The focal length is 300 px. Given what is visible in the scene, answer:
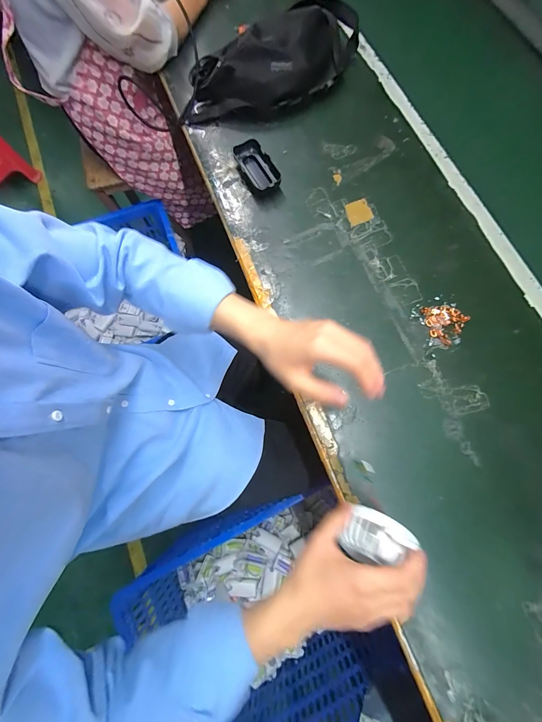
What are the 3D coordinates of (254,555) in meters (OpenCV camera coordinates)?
(-0.051, 0.599, 0.909)

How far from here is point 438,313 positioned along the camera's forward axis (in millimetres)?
476

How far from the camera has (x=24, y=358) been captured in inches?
11.31

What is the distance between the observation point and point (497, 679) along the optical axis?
1.173 ft

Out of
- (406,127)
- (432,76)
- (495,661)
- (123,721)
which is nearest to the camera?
(123,721)

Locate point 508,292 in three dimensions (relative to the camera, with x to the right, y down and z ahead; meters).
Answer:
(0.384, -0.110, 0.480)

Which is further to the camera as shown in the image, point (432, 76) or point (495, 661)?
point (432, 76)

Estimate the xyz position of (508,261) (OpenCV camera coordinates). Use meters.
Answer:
(0.398, -0.167, 0.496)

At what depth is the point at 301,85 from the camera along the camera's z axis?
556 mm

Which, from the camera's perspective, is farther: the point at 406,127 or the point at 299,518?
the point at 299,518

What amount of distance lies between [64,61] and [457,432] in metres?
0.99

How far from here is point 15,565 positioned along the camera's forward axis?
22.8cm

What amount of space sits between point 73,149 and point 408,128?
161.3 cm

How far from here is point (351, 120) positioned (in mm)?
564

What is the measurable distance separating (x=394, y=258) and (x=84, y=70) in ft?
2.38

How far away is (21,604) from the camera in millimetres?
224

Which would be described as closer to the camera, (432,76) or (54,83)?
(54,83)

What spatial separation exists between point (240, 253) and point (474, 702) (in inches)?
26.91

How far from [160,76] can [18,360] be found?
65.3 cm

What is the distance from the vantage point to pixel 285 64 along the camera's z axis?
53.5 cm

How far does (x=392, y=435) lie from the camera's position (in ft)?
1.43

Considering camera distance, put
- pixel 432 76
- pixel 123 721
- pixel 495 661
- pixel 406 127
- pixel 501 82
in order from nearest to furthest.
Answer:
pixel 123 721, pixel 495 661, pixel 406 127, pixel 501 82, pixel 432 76

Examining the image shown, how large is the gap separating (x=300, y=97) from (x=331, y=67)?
0.10 m
